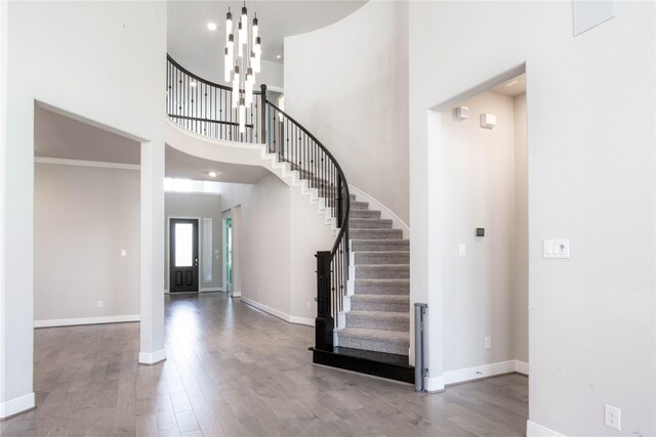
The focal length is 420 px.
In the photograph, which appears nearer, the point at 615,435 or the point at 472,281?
the point at 615,435

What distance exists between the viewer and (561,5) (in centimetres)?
254

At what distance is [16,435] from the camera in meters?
2.86

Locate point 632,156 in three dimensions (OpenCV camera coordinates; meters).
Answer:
(1.57, -0.32, 2.17)

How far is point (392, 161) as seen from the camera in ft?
21.6

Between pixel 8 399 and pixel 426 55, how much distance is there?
170 inches

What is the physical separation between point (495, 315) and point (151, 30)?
15.6ft

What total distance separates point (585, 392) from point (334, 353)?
246 centimetres

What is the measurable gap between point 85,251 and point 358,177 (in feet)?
15.3

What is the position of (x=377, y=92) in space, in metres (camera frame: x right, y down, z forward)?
(0.81, -2.06, 6.89)

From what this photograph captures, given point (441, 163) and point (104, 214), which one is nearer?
point (441, 163)

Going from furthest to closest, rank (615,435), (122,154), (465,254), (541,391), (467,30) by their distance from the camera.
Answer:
(122,154) > (465,254) > (467,30) > (541,391) > (615,435)

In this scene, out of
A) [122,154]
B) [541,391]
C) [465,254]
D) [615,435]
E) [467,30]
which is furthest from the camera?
[122,154]

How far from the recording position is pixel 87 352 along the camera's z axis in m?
5.05

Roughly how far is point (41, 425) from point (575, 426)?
11.6 feet

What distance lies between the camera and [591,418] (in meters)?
2.36

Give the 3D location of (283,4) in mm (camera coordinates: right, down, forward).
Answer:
(-772, -3710, 7309)

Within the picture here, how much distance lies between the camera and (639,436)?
6.93ft

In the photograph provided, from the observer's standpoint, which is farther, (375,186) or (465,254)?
(375,186)

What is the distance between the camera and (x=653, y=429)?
2055 mm

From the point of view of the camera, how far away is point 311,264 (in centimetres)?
679

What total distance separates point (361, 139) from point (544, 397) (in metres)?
5.27

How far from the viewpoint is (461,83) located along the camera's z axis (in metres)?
3.32
